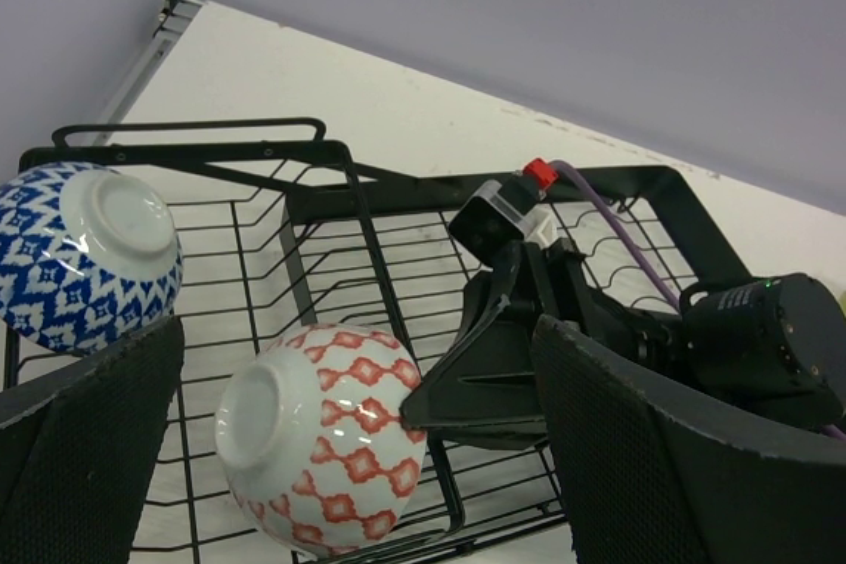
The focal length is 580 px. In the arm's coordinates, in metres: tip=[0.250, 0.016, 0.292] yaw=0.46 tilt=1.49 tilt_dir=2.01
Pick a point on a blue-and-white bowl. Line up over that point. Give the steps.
Blue-and-white bowl: pixel (71, 257)
Where the gripper would land: (296, 485)
Error right in the image ≈ -0.116 m
Error up in the image ≈ 0.097 m
Image right, in the arm's axes = (cos(yaw), sin(yaw)) = (cos(0.46), sin(0.46)) = (0.896, 0.444)
Image up, in the arm's axes = (-sin(yaw), cos(yaw)) = (-0.444, 0.896)
Move = error right · image right + error up · image up = -0.116 · (0.896, 0.444) + 0.097 · (-0.444, 0.896) = (-0.147, 0.035) m
Goal = tip + move = (0.250, 0.016) + (-0.147, 0.035) = (0.103, 0.051) m
Distance to move = √((-0.147)² + 0.035²) = 0.151 m
Lined up to begin with (within 0.02 m)? 0.151 ≥ 0.02, so no
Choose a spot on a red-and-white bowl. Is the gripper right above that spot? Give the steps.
Red-and-white bowl: pixel (327, 437)
Where the gripper would land: (296, 485)
Error right in the image ≈ 0.009 m
Error up in the image ≈ 0.017 m
Image right, in the arm's axes = (cos(yaw), sin(yaw)) = (cos(0.46), sin(0.46)) = (0.896, 0.444)
Image up, in the arm's axes = (-sin(yaw), cos(yaw)) = (-0.444, 0.896)
Move = error right · image right + error up · image up = 0.009 · (0.896, 0.444) + 0.017 · (-0.444, 0.896) = (0.001, 0.019) m
Goal = tip + move = (0.250, 0.016) + (0.001, 0.019) = (0.251, 0.035) m
Distance to move = √(0.001² + 0.019²) = 0.019 m
Lined up (within 0.02 m)? 0.019 < 0.02, so yes
